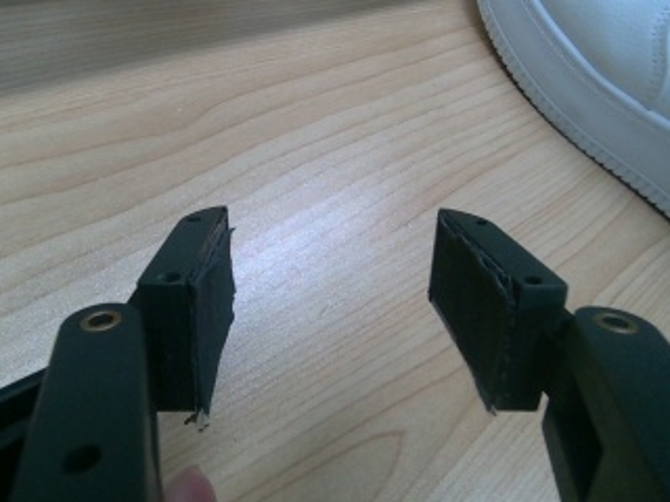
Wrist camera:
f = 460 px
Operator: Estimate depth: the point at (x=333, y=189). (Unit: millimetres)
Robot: Roughly 167 millimetres.
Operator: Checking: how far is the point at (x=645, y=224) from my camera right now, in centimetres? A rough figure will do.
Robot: Roughly 22 centimetres.
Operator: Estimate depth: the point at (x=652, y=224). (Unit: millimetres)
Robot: Roughly 223 millimetres.
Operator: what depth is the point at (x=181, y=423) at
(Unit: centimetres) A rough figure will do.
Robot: Roughly 11 centimetres.
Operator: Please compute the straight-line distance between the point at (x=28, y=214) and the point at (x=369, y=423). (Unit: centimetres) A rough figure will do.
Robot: Roughly 12 centimetres.
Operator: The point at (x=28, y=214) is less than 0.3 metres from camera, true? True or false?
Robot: True.
